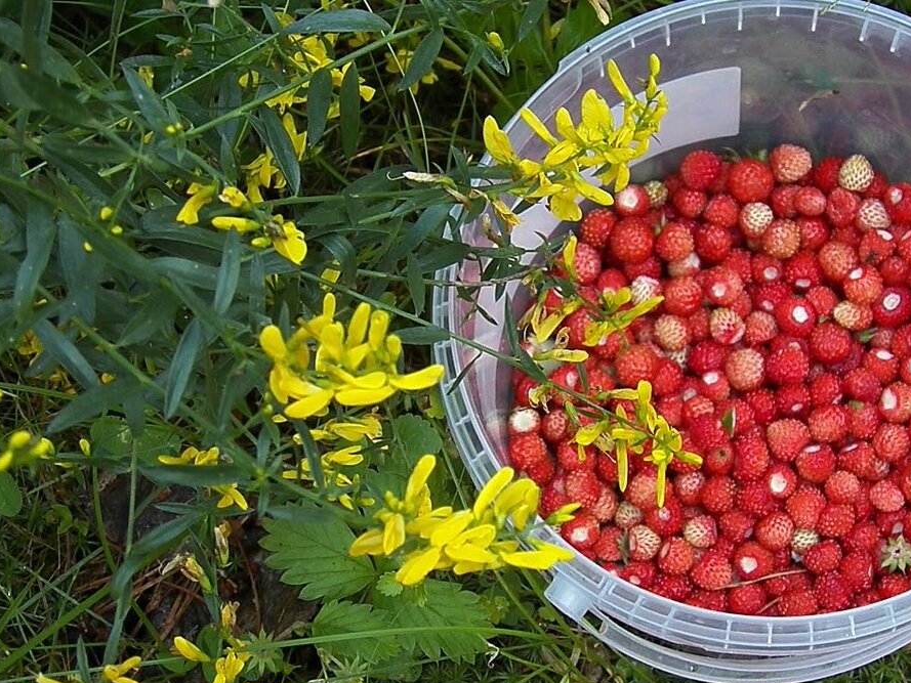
Tell which is farther away: the yellow flower cluster near (458, 527) or the white label inside bucket near (697, 109). white label inside bucket
Estimate depth: pixel (768, 73). (in cm) 56.1
Of pixel (226, 38) and the pile of wild strawberries near (784, 387), which has the smaller depth? pixel (226, 38)
In this picture, how far from the camera is the green leaf near (317, 557) (cm)? 50.5
The white label inside bucket near (697, 109) is how far from the pile of wild strawberries near (784, 387) (cm)? 9.0
Tell me how far into the scene pixel (744, 414) sits, measured from the camera. (in cm) 55.7
what is distance of pixel (704, 367) to the camera
(in cm) 56.4
